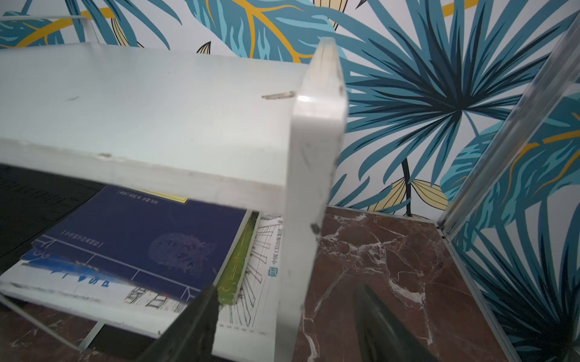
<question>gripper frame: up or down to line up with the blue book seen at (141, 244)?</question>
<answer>The gripper should go down.</answer>
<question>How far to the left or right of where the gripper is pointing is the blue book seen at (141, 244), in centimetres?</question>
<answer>About 14.4 cm to the left, I think.</answer>
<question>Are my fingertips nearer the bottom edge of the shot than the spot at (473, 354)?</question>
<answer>No.</answer>
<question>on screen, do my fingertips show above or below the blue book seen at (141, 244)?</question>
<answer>The fingertips appear below the blue book seen at (141, 244) in the 2D image.</answer>
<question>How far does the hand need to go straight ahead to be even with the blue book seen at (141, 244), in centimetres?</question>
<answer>Roughly 8.9 cm.</answer>
